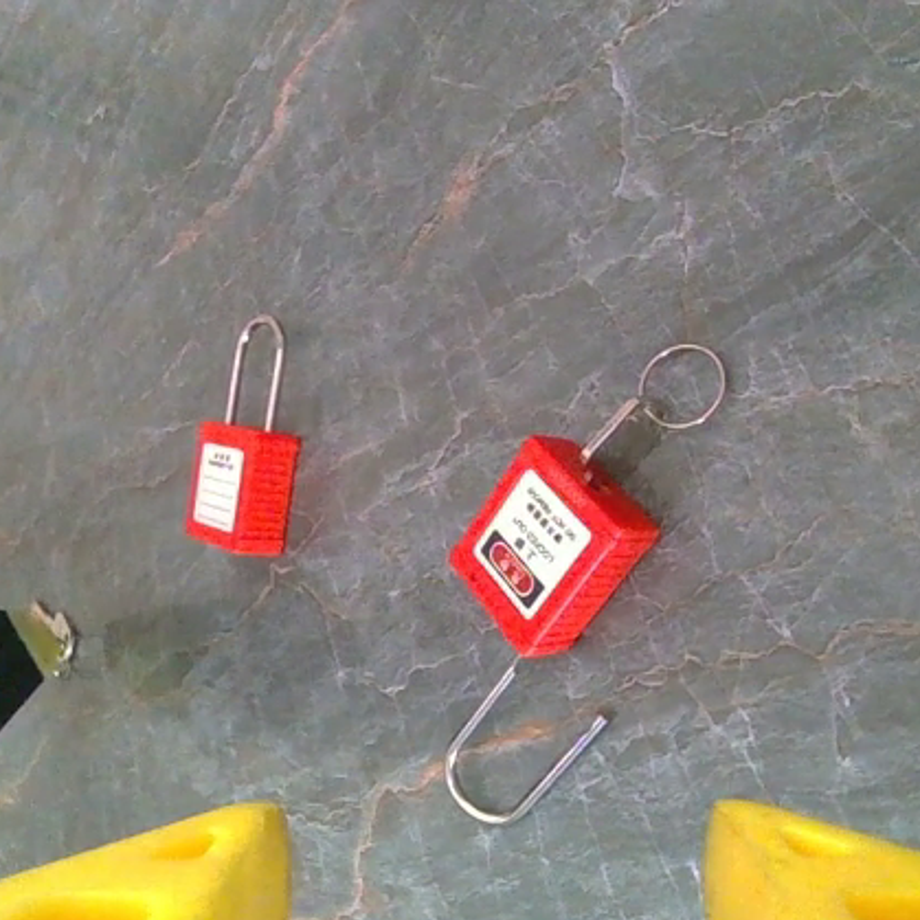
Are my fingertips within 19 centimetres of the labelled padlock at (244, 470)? No.
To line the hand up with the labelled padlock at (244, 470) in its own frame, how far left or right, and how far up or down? 8.9 centimetres to the left, then 4.6 centimetres down.
